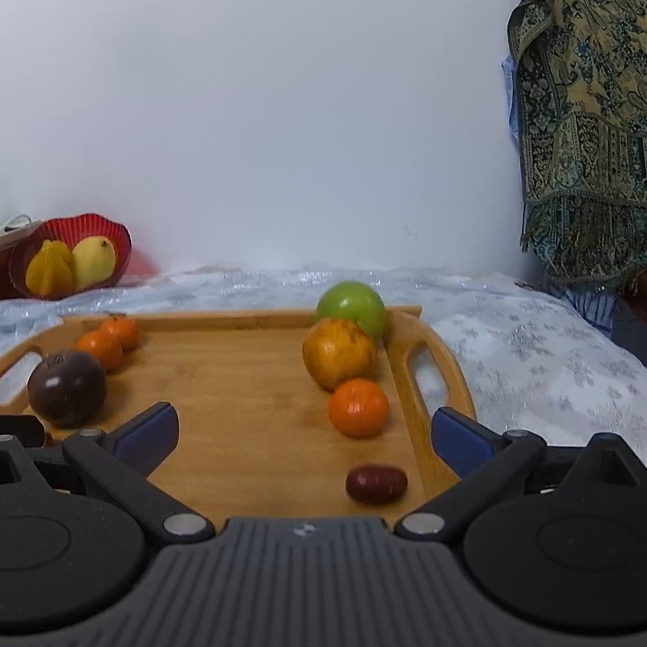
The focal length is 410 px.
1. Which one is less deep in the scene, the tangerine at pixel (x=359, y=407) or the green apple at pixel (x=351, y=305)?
the tangerine
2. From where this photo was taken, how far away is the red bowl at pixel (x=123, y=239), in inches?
about 24.4 in
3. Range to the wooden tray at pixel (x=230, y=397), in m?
about 0.287 m
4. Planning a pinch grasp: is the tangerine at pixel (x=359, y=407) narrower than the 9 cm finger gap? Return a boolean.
true
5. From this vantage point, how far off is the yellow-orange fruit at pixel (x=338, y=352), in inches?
about 10.5 in
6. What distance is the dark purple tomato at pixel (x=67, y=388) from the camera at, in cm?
about 23.7 cm
